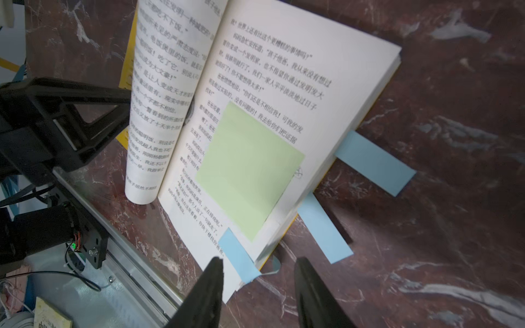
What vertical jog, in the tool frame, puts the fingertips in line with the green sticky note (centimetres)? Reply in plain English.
Should be 2.0 centimeters up.
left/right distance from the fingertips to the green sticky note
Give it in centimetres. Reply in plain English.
Something like 0.7 centimeters left.
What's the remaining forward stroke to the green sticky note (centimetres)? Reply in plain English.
About 5.8 centimeters, forward only.
